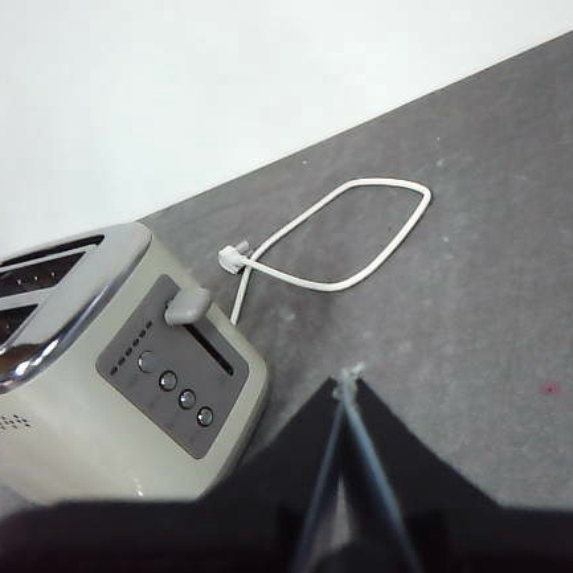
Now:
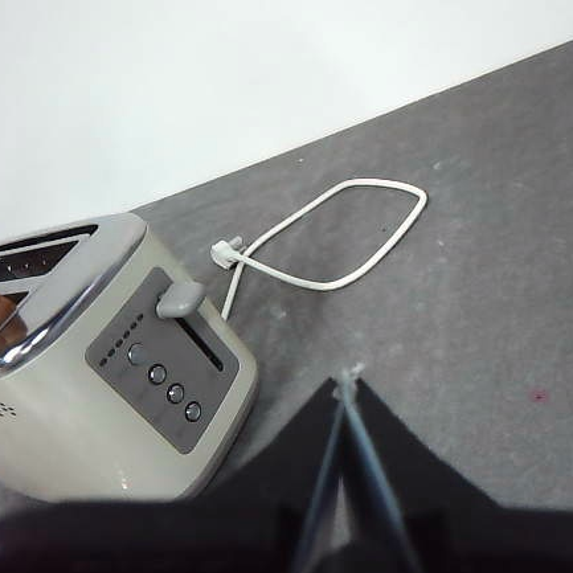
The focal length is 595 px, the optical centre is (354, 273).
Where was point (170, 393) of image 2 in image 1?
[181, 399]
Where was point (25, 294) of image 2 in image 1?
[35, 306]
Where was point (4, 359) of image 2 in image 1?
[16, 371]
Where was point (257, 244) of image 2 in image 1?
[264, 247]
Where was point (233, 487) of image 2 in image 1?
on the gripper
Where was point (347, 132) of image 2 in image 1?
[349, 133]
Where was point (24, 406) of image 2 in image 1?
[37, 418]
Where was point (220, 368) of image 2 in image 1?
[230, 372]
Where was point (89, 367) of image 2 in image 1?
[100, 376]
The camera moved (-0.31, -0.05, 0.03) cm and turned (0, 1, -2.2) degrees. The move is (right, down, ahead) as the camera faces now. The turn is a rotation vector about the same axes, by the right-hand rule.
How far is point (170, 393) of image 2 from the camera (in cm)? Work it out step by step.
In image 1: (181, 399)
Lens distortion: small
With the camera's turn undone = (181, 399) rotated by (0, -1, 2.2) degrees = (165, 393)
Disparity in x = 165 − 170 = -5 px, too small to triangulate
Depth ≈ 40.0 cm
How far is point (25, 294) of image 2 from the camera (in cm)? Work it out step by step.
In image 1: (35, 306)
Lens distortion: small
With the camera's turn undone = (35, 306) rotated by (0, -1, 2.2) degrees = (20, 294)
Disparity in x = 20 − 25 = -5 px, too small to triangulate
Depth ≈ 38.6 cm
